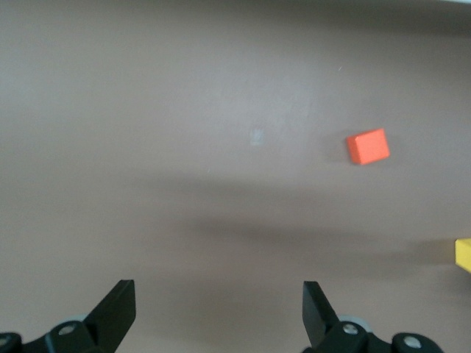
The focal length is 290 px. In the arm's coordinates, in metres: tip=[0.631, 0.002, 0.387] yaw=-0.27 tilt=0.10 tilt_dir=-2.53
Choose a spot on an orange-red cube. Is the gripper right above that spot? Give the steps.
Orange-red cube: at (369, 147)
Where the gripper would land: (245, 178)
Error right in the image ≈ 0.215 m
Error up in the image ≈ 0.059 m
Image right, in the arm's axes = (cos(yaw), sin(yaw)) = (cos(-0.27), sin(-0.27)) = (0.964, -0.267)
Image up, in the arm's axes = (-sin(yaw), cos(yaw)) = (0.267, 0.964)
Move = error right × image right + error up × image up = 0.215 × (0.964, -0.267) + 0.059 × (0.267, 0.964) = (0.223, -0.001) m
New position = tip + move = (0.631, 0.002) + (0.223, -0.001) = (0.854, 0.001) m
Distance to move = √(0.223² + (-0.001)²) = 0.223 m
Lined up (within 0.02 m)? 0.223 ≥ 0.02, so no
